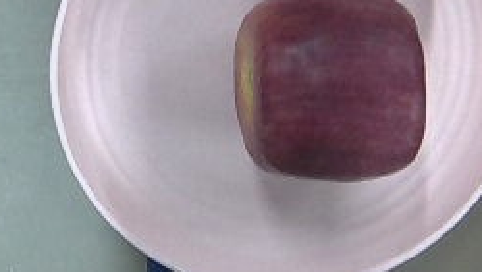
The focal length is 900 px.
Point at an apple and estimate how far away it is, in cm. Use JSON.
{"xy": [328, 62], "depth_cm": 32.0}
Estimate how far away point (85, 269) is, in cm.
42.2
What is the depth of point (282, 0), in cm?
33.9
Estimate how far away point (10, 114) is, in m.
0.401
